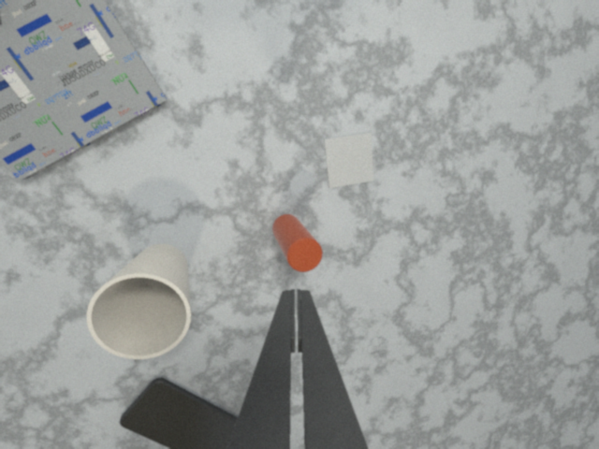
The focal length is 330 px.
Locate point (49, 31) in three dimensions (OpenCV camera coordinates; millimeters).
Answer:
(-196, -151, 260)

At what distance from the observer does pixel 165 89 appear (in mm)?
303

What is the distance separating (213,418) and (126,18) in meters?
0.427

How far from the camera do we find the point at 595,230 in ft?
1.532

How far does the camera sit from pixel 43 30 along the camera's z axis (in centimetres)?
25.9

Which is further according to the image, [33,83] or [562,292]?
[562,292]

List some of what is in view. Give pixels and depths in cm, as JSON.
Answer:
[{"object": "cylinder", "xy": [297, 243], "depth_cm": 27.7}, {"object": "tile", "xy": [349, 160], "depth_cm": 35.7}, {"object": "book", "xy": [65, 80], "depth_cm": 27.1}, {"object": "cup", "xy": [143, 305], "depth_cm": 31.4}, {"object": "phone", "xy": [178, 418], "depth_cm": 38.8}]

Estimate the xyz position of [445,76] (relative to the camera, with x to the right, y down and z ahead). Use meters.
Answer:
(0.158, -0.160, 0.359)

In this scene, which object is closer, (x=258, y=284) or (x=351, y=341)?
(x=258, y=284)

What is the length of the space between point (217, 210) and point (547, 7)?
420mm

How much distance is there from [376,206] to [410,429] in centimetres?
35.0

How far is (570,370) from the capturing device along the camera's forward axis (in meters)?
0.536

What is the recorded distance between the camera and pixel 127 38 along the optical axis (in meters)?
0.273

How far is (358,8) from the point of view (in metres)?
0.321

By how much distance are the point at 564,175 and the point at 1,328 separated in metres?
0.665

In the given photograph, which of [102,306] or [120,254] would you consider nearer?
[102,306]

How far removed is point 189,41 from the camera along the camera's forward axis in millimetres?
297

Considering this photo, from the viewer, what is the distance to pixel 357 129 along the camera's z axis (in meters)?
0.352
